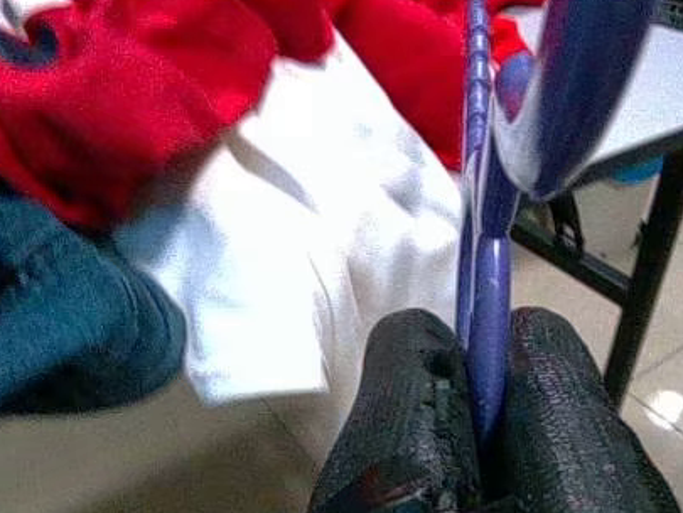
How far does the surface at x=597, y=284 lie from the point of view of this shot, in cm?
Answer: 74.0 centimeters
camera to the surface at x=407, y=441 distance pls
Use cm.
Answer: 6.2 centimeters
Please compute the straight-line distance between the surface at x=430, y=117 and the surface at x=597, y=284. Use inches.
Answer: 18.4 inches
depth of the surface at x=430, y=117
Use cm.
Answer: 35.5 centimeters
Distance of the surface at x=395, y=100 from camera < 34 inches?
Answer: Yes
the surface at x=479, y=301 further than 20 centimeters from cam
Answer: No
